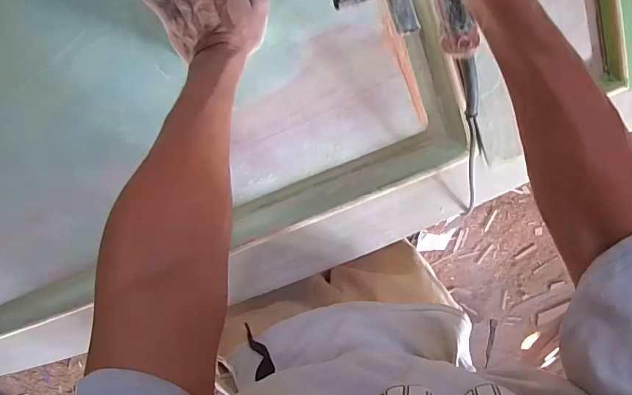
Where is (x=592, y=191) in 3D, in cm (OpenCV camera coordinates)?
(20.5, 0.0, 29.2)

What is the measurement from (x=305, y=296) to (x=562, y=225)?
46.8 centimetres

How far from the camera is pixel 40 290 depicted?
64.2 cm

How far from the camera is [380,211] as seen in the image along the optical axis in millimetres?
628

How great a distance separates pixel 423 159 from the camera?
1.955 ft

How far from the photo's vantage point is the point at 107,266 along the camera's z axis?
28.8cm

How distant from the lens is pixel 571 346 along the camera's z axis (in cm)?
27.8

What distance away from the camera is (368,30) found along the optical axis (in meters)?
0.504

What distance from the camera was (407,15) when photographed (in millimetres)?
447

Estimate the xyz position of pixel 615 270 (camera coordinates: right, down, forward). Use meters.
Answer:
(0.209, 0.059, 0.268)

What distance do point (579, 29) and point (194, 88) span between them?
517 millimetres

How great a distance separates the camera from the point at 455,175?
23.58 inches

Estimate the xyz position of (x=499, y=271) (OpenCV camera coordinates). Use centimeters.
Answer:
(77.2, 33.4, 180.5)

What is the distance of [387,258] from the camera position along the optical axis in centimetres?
79.2
